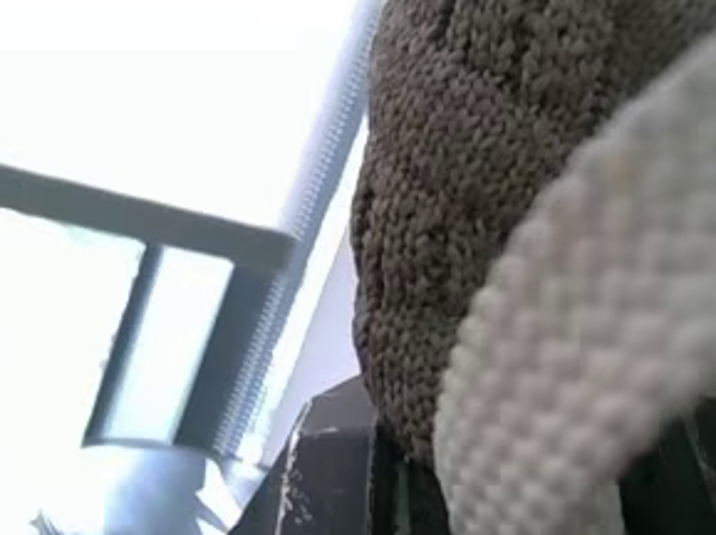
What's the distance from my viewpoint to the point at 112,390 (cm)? 77.2
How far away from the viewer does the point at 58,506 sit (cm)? 64.9
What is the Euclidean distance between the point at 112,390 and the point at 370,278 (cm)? 72.8
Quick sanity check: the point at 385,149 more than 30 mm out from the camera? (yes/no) yes
